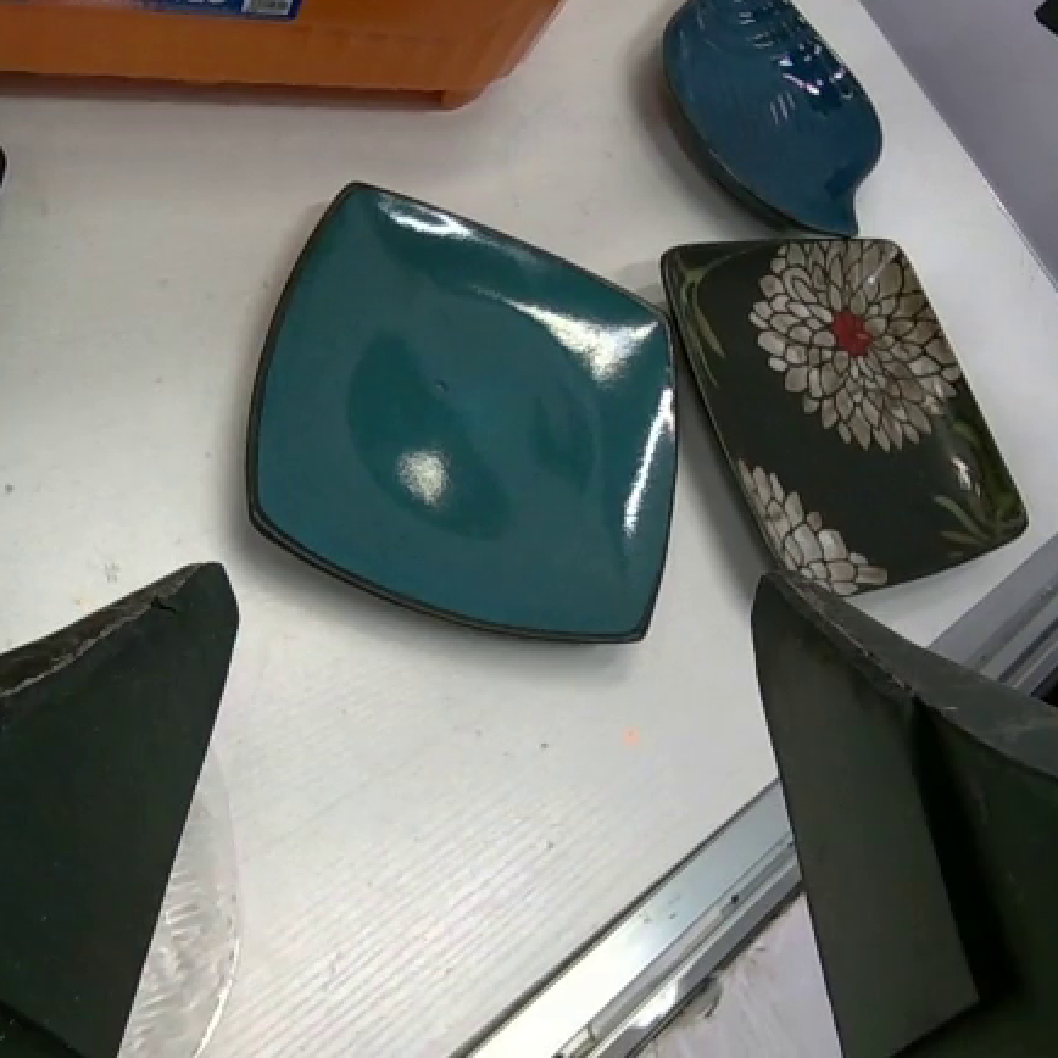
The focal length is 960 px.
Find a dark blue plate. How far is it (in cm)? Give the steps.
Pixel: (781, 118)
Edge pixels: (683, 8), (852, 203)
Apparent size = sqrt((852 - 683)^2 + (203 - 8)^2) = 258 px
True size ≈ 15.1 cm
Distance from the camera = focal length * true size / apparent size = 960 * 15.1 / 258 = 56.2 cm
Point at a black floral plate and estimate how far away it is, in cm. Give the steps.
Pixel: (873, 479)
Edge pixels: (767, 242), (919, 577)
Apparent size = sqrt((919 - 767)^2 + (577 - 242)^2) = 368 px
True size ≈ 19.2 cm
Distance from the camera = focal length * true size / apparent size = 960 * 19.2 / 368 = 50.1 cm
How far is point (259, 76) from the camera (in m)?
0.41
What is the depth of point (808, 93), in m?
0.58
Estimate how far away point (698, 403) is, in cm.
48.4
